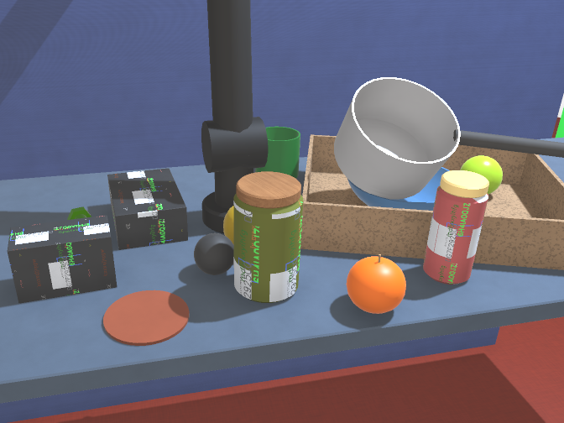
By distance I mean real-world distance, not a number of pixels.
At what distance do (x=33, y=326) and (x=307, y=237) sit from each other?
1.270ft

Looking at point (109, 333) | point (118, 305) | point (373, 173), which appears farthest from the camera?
point (373, 173)

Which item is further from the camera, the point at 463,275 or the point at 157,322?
the point at 463,275

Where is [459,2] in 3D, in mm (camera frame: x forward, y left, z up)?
(1240, -393, 464)

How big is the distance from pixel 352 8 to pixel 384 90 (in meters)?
0.373

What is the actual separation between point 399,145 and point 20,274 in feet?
2.009

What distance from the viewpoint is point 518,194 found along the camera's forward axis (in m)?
1.011

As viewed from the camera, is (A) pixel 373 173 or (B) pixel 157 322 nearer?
(B) pixel 157 322

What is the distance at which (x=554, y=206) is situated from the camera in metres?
0.893

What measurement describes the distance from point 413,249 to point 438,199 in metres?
0.113

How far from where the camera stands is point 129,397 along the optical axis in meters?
1.491

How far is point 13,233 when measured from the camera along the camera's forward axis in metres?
0.670

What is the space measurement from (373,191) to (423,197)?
149 mm

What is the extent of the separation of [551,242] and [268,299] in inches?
15.85

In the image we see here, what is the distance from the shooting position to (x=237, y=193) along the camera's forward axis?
64.8 centimetres

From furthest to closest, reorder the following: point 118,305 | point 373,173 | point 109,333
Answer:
1. point 373,173
2. point 118,305
3. point 109,333

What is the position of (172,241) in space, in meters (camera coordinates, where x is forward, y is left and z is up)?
(0.816, 0.165, -0.045)

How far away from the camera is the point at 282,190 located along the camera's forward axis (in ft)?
2.102

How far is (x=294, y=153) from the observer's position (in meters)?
1.015

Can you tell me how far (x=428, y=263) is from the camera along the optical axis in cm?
75.2

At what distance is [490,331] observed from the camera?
1763 mm

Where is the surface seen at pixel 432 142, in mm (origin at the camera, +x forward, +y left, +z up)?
(910, -245, 113)
